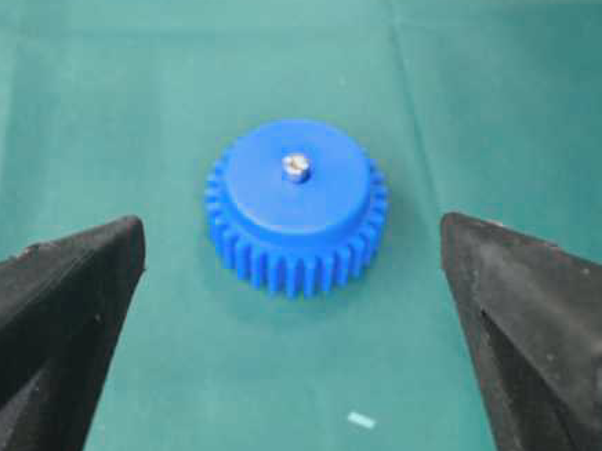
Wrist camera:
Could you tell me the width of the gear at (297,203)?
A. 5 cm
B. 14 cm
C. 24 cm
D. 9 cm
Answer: D
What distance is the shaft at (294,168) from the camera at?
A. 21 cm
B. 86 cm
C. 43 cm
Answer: C
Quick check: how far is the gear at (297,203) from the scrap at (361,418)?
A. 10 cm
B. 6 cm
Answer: A
